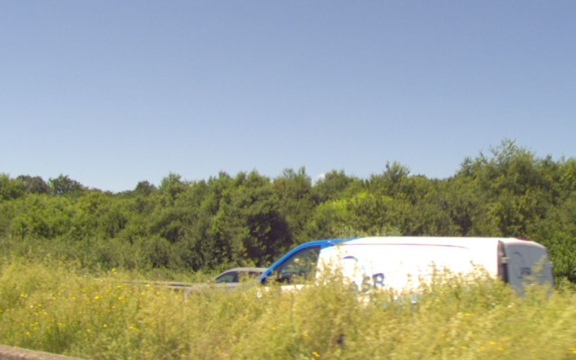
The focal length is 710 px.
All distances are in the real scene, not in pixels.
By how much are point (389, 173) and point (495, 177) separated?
18.4 m

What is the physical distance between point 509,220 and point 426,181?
2687cm

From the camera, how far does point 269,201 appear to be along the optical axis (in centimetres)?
7775

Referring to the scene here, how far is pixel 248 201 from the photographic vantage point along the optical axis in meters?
79.0

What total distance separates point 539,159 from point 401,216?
823 inches

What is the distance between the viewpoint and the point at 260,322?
5759 millimetres

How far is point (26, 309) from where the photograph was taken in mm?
6574

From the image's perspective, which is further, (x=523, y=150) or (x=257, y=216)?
(x=257, y=216)

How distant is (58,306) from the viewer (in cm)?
603

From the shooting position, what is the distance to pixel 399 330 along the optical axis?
4127 mm

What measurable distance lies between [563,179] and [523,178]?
3121 millimetres

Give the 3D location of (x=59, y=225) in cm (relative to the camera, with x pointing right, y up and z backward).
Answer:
(-2570, -500, -7887)

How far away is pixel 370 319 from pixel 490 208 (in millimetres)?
51711

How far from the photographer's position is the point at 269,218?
258ft

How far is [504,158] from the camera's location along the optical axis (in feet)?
195

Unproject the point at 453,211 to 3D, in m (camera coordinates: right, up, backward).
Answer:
(12.42, -2.38, -53.26)

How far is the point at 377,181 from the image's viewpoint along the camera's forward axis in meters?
78.4

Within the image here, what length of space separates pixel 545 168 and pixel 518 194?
4.81 metres

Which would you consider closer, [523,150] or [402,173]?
[523,150]

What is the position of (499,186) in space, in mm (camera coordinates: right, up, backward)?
(17246, -584, -58069)
